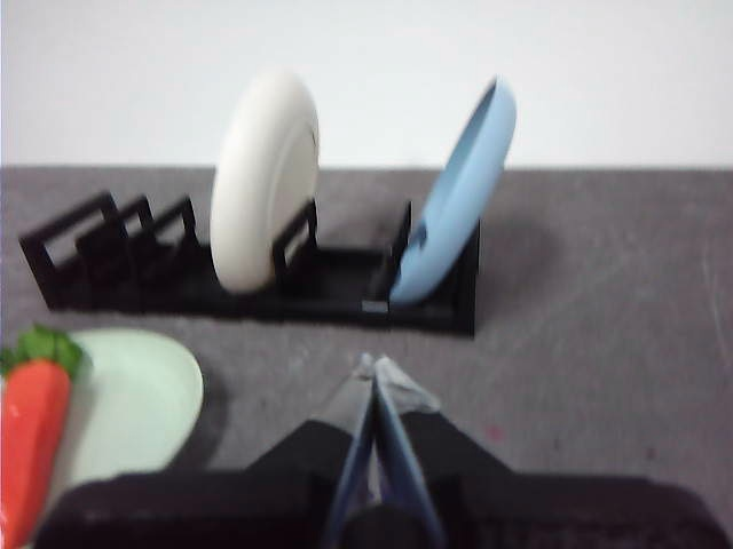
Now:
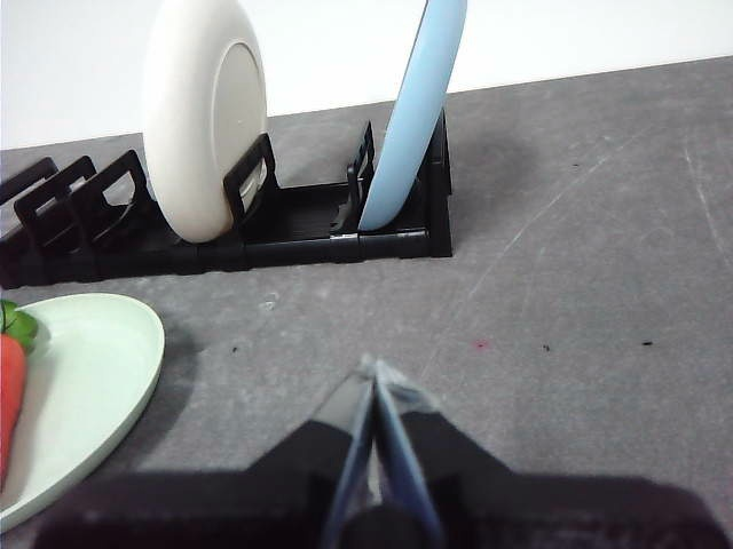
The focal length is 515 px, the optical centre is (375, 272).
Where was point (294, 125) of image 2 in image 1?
[334, 181]
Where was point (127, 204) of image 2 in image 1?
[174, 245]
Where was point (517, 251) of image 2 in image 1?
[535, 341]
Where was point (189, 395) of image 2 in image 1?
[218, 443]
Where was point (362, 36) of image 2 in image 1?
[408, 108]
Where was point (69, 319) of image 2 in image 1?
[113, 353]
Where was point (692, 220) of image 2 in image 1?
[704, 334]
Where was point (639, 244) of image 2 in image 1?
[652, 351]
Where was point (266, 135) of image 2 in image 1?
[313, 200]
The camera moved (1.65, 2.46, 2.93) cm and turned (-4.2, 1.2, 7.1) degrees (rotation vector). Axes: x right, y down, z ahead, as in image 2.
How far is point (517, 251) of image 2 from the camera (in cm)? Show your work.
Same point in image 1: (535, 341)
Lens distortion: small
Corrected for the turn = (535, 341) rotated by (4.2, -1.2, -7.1) degrees = (527, 283)
Disparity in y = 283 − 251 = 32 px
Pixels from centre = 283 − 272 = 11 px
Depth = (focal length × move down − pixels from centre × move ahead) ÷ disparity = (515 × 2.46 − 11 × 2.93) ÷ 32 = (1266.9 − 32.23) ÷ 32 = 1234.67 ÷ 32 = 38.6 cm
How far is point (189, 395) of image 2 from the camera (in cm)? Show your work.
Same point in image 1: (218, 443)
Lens distortion: small
Corrected for the turn = (218, 443) rotated by (4.2, -1.2, -7.1) degrees = (230, 421)
Disparity in x = 230 − 189 = 41 px
Pixels from centre = 230 − 375 = -145 px
Depth = (focal length × move right − pixels from centre × move ahead) ÷ disparity = (515 × 1.65 − (-145) × 2.93) ÷ 41 = (849.75 − (-424.85)) ÷ 41 = 1274.6 ÷ 41 = 31.1 cm
